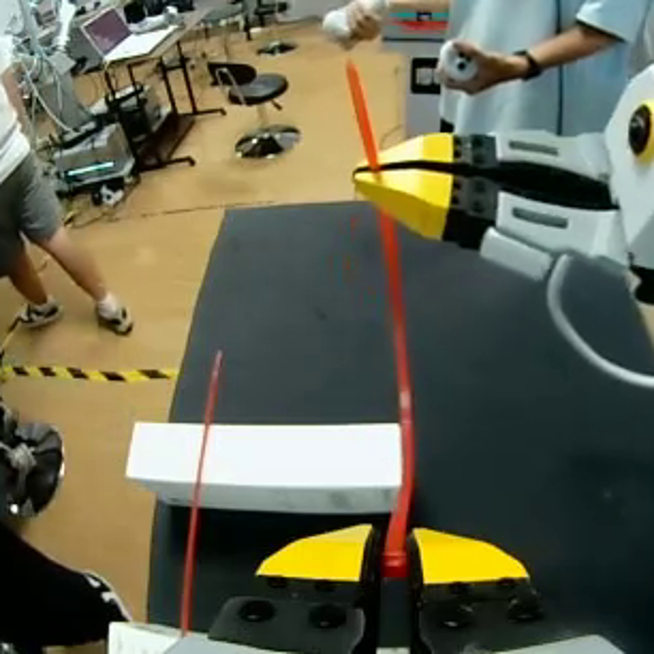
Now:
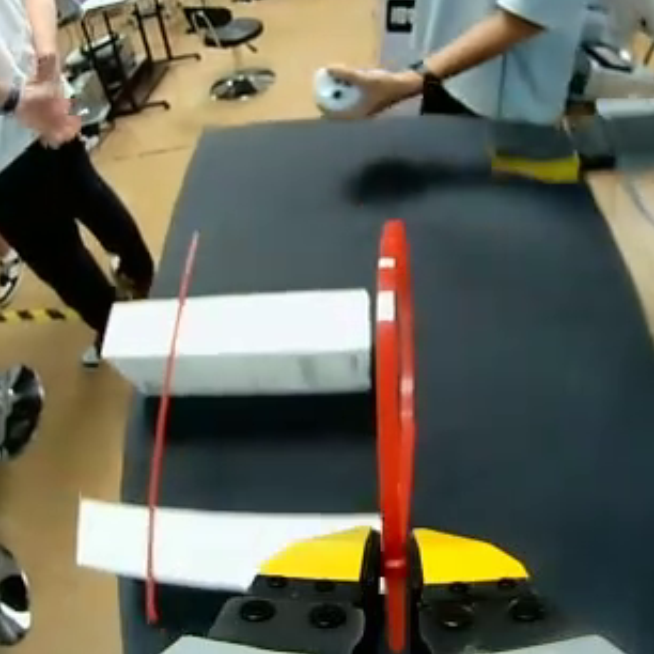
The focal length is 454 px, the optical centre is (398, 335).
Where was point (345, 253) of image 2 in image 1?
[375, 360]
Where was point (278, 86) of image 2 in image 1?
[304, 144]
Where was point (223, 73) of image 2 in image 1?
[248, 130]
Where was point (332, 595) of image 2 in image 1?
on the gripper
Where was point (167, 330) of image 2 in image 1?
[193, 455]
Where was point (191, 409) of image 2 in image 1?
[218, 522]
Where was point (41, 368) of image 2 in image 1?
[63, 428]
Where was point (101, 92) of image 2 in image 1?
[126, 146]
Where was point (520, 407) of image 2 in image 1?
[553, 524]
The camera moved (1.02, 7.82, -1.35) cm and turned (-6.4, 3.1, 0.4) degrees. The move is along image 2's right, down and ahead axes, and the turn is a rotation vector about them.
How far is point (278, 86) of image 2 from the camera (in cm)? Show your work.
Match in image 1: (304, 144)
Lens distortion: too large to triangulate
Depth ≈ 214.9 cm
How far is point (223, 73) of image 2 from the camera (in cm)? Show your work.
Match in image 1: (248, 130)
Lens distortion: too large to triangulate
Depth ≈ 224.2 cm
